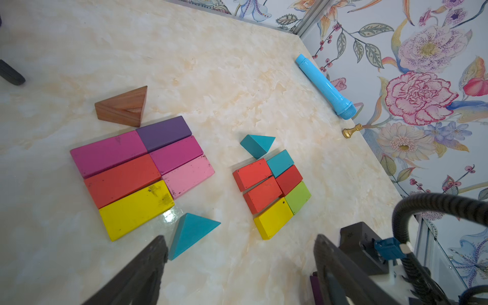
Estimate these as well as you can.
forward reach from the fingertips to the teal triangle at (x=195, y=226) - 6.1 cm
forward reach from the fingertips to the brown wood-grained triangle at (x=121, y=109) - 12.2 cm
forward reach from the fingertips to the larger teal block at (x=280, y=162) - 19.6 cm
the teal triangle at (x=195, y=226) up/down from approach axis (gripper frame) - Down: 5.8 cm
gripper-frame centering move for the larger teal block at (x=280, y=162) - Right: 6.8 cm; down: 6.8 cm
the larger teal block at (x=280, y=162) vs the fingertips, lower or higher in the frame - Higher
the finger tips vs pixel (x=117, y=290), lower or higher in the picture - Higher
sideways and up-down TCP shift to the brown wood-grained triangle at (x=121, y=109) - Left: 13.1 cm; up: 3.9 cm
